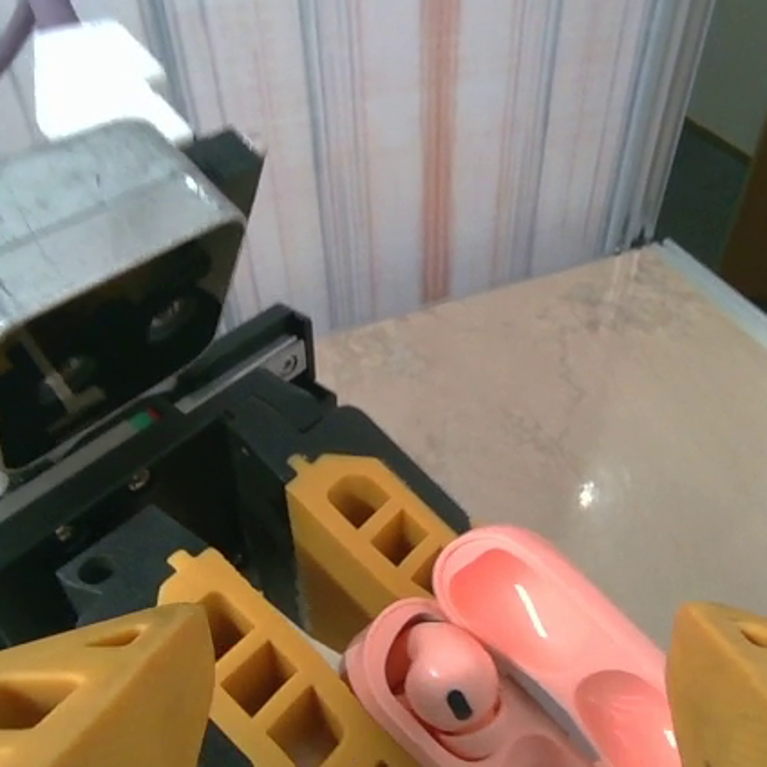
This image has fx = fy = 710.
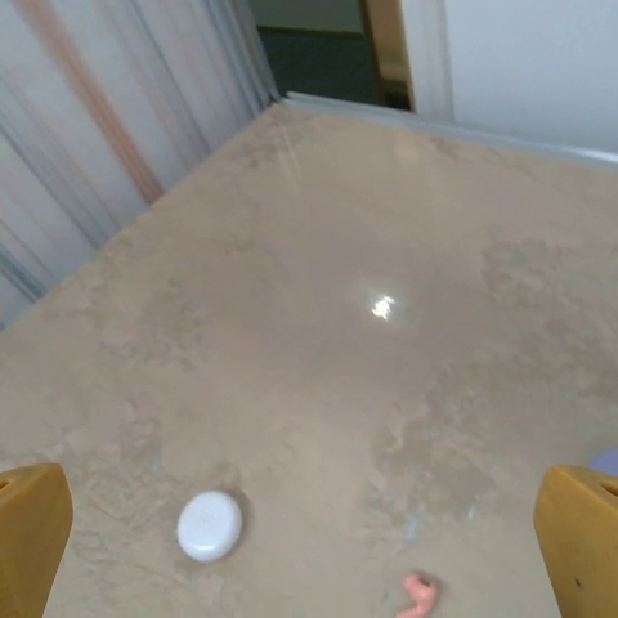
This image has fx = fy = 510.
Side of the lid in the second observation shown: left.
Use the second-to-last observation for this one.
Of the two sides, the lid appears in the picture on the right.
